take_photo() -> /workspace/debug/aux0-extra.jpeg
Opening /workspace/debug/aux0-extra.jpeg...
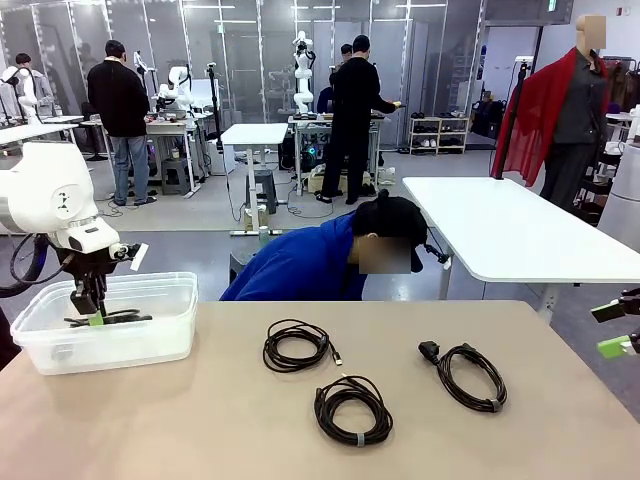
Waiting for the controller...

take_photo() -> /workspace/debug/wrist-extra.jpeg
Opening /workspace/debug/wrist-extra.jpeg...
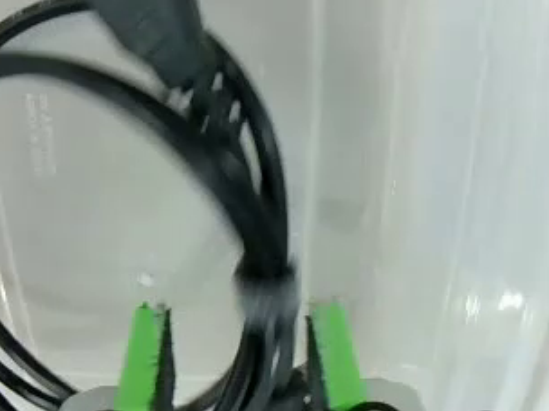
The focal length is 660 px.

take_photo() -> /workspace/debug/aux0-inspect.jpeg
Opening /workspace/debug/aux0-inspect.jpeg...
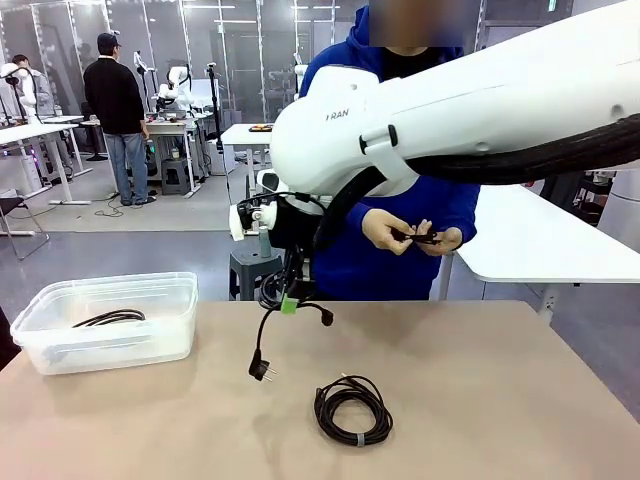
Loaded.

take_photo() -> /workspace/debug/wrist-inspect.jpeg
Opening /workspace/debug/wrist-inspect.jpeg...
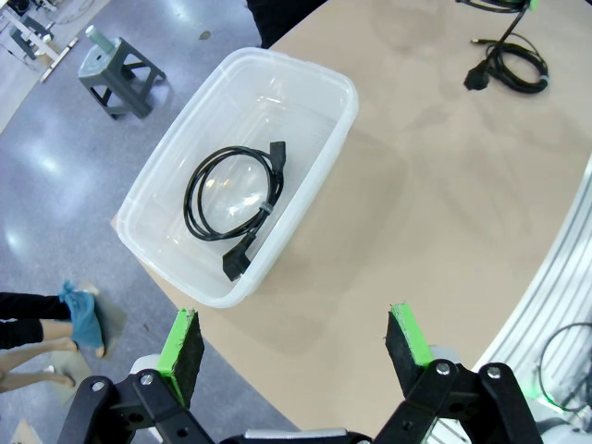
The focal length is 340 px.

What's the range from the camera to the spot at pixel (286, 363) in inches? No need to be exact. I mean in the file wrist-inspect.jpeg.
The spot at pixel (286, 363) sits about 17 inches away.
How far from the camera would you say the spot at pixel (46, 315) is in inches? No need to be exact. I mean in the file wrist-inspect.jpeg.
It's roughly 50 inches from the lens.
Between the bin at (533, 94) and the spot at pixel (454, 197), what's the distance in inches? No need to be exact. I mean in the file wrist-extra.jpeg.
Straight line: 2 inches.
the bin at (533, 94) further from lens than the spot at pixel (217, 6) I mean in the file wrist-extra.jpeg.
Yes
